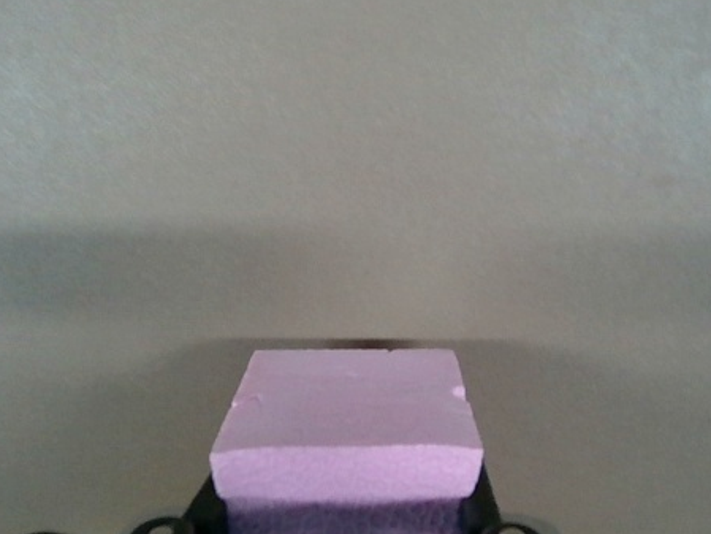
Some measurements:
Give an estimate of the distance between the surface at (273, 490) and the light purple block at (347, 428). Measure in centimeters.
2.0 centimeters or so.
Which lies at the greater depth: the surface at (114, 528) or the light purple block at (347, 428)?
the surface at (114, 528)
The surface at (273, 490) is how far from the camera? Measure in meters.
Around 0.130 meters.
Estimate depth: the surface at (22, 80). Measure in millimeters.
Its depth is about 214 millimeters.
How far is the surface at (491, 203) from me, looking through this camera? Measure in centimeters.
Roughly 20.9 centimeters from the viewpoint.
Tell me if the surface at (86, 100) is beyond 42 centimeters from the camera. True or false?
False.
